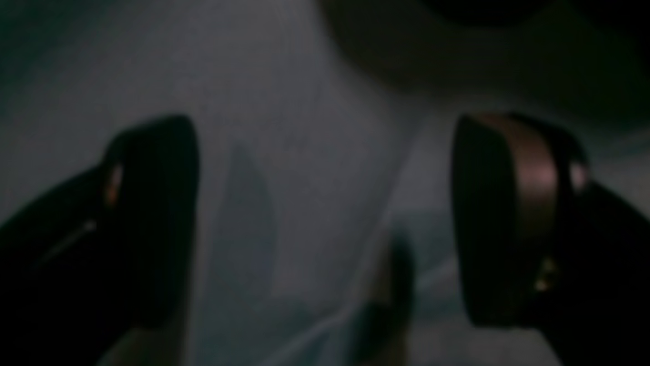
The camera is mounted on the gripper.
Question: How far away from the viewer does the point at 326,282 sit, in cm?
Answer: It's about 14.9 cm away.

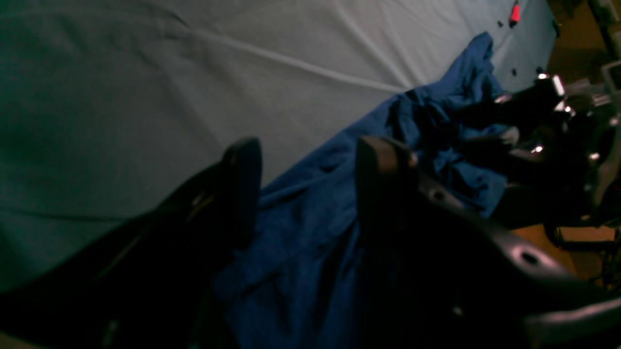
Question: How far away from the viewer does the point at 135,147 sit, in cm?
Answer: It's about 18.6 cm away.

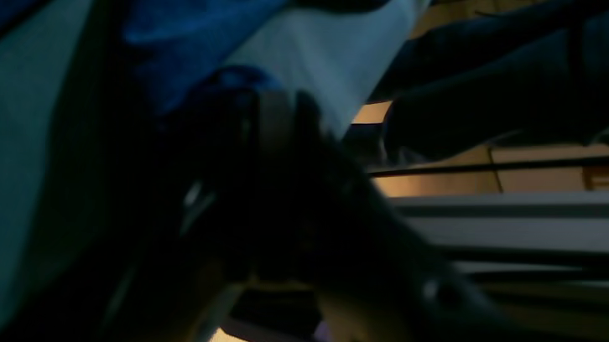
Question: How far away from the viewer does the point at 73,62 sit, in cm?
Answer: It's about 12.3 cm away.

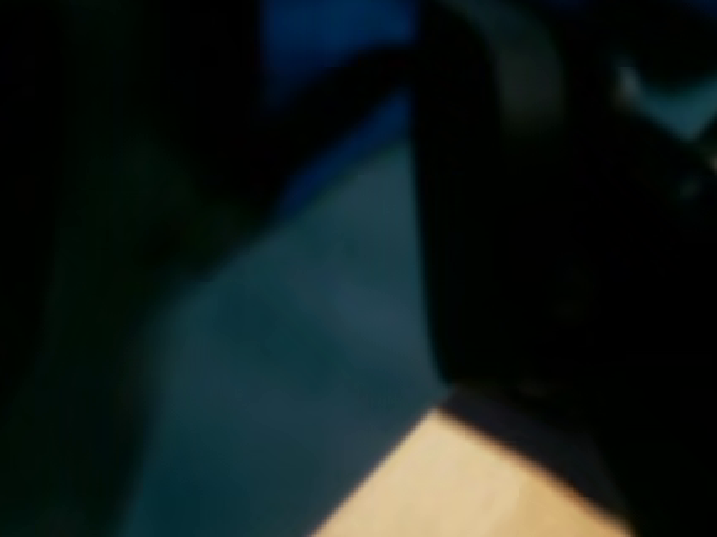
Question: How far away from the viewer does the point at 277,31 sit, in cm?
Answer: It's about 12.2 cm away.

